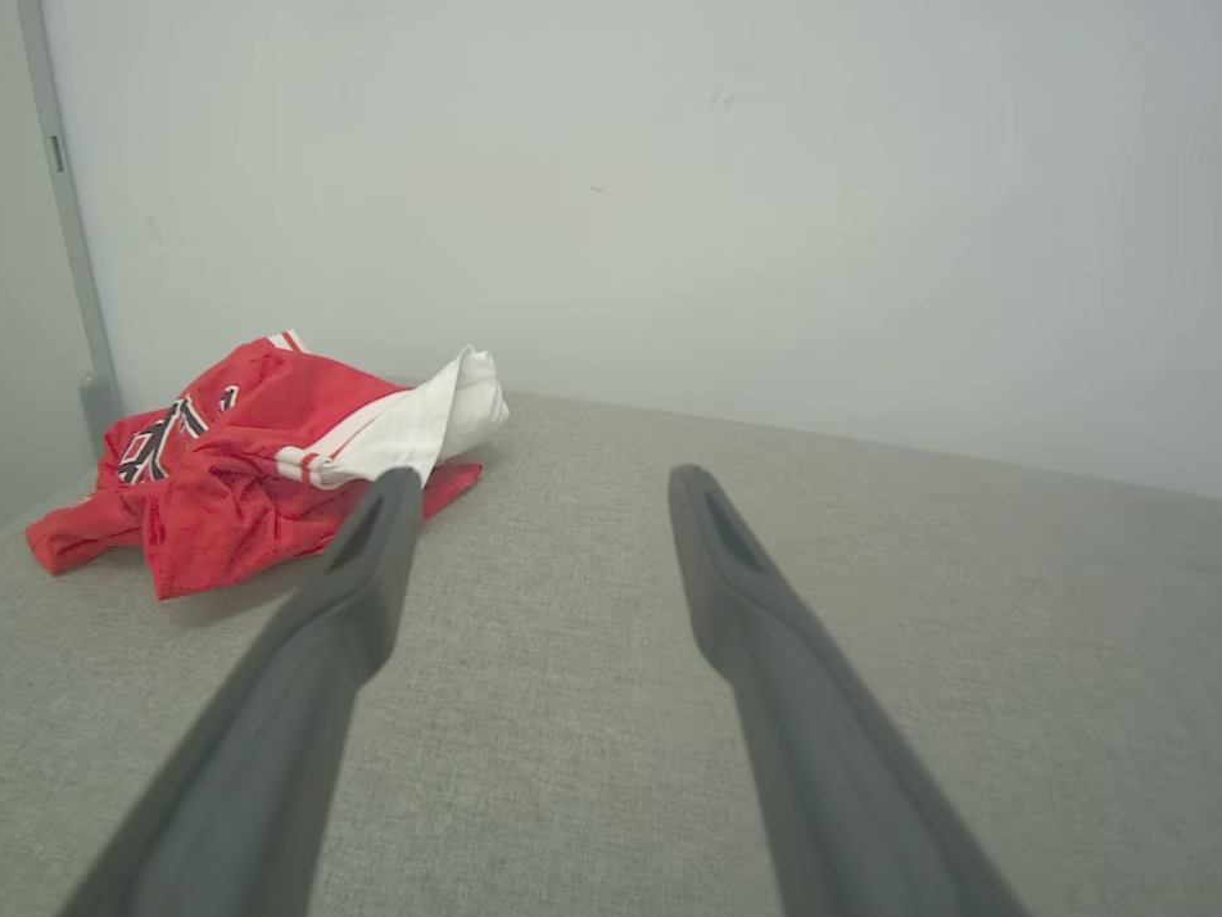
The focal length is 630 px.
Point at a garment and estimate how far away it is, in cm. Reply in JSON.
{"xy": [236, 470], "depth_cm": 27.3}
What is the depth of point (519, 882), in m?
0.196
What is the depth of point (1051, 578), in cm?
34.9
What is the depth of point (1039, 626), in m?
0.311
